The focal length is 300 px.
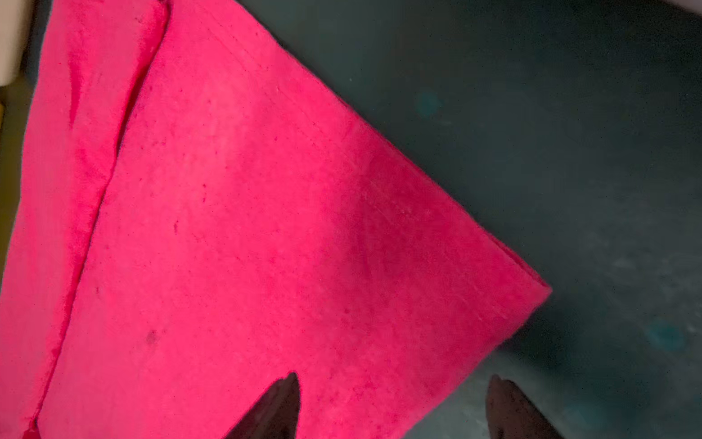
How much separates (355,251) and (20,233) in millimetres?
368

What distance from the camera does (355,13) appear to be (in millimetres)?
133

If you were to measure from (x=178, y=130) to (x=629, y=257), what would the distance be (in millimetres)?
228

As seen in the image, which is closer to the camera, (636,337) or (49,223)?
(636,337)

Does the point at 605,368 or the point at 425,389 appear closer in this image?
the point at 605,368

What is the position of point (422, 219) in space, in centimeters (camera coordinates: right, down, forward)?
(2.9, 0.0, 11.8)

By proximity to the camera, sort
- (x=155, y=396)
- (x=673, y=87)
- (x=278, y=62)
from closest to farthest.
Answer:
(x=673, y=87)
(x=278, y=62)
(x=155, y=396)

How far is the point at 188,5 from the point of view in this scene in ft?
0.613

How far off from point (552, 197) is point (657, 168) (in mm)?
28

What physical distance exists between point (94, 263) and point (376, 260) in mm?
248

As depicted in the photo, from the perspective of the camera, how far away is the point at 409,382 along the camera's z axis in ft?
0.401

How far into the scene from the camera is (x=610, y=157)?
8.7 centimetres

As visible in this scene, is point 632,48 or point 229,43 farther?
point 229,43

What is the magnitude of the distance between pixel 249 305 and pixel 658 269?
6.79 inches

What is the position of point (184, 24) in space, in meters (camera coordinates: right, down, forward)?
(-0.095, -0.105, 0.189)

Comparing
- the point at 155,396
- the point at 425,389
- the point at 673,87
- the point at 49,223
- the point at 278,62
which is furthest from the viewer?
the point at 49,223

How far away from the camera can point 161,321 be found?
215 mm

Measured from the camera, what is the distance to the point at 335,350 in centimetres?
14.0

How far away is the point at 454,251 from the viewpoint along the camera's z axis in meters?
0.112

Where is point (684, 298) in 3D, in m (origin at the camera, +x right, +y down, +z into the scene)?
(0.097, 0.021, 0.078)

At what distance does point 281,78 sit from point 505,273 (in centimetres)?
13.1

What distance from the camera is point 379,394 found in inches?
5.09

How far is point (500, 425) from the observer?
0.284 feet
